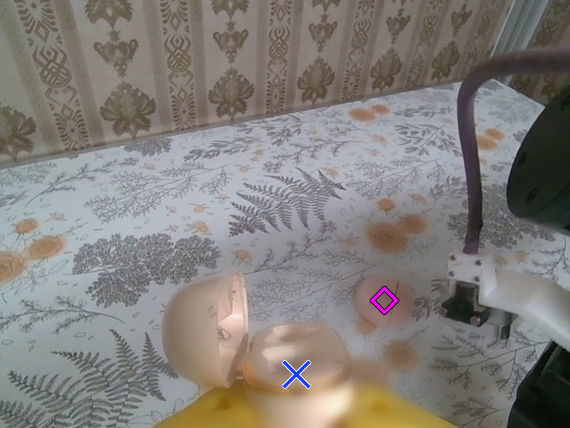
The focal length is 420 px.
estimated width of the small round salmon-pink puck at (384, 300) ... 52 millimetres
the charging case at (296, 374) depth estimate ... 78 millimetres
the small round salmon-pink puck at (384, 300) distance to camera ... 354 millimetres
